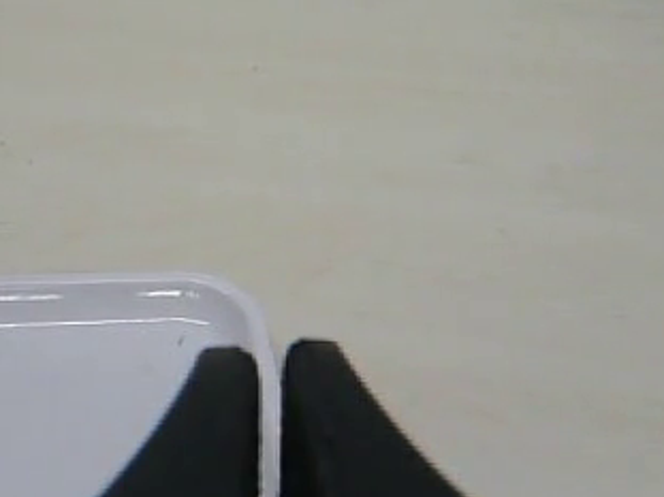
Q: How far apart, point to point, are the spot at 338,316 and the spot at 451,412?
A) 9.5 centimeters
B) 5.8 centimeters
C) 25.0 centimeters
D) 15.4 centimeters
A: B
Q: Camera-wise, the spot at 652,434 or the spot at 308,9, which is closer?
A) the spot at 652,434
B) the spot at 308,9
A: A
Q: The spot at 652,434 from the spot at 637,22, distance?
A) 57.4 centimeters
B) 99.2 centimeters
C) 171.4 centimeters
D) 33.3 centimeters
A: D
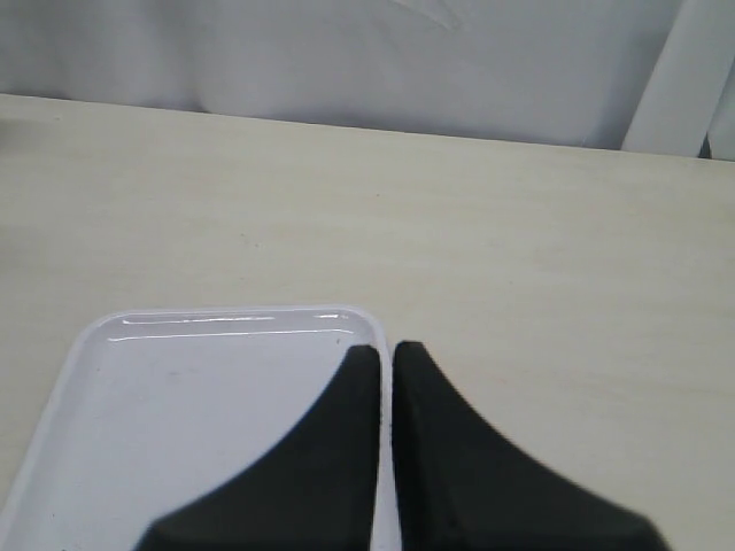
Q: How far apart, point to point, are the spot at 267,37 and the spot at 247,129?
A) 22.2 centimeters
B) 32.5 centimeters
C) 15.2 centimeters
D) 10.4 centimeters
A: D
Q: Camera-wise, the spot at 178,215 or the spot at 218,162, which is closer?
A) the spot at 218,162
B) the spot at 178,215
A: B
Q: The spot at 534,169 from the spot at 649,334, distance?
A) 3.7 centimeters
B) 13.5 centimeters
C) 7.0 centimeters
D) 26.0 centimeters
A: D
